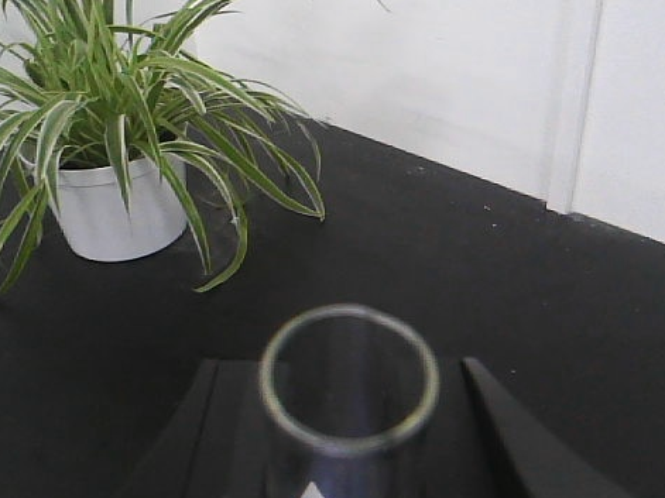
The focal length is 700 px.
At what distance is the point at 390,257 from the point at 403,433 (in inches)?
27.30

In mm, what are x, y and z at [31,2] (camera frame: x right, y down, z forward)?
(-320, -264, 741)

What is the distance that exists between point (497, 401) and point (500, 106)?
782 millimetres

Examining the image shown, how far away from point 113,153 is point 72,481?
0.26m

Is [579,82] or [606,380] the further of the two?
[579,82]

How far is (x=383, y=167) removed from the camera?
0.95 metres

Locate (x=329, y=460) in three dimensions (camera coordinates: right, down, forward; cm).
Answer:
(0.0, 2.5, 8.3)

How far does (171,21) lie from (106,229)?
231mm

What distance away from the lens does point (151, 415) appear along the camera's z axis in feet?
1.98

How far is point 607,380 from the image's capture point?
24.09 inches

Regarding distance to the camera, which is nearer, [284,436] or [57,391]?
[284,436]

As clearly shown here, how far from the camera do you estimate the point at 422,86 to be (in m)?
0.91

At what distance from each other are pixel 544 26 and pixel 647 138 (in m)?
0.16

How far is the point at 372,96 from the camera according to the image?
984mm

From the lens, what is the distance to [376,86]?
38.18 inches

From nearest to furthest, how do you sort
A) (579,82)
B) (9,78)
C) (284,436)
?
(284,436) → (9,78) → (579,82)

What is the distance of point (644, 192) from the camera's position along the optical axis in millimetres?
761

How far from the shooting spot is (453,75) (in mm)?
868

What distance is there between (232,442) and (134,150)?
65.8 cm

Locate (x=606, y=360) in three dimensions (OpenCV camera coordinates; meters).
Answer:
(0.245, 0.100, 0.631)

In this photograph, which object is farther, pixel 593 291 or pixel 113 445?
pixel 593 291

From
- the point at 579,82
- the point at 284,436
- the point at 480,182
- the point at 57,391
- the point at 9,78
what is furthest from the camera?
the point at 480,182

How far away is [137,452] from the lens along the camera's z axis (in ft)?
1.88
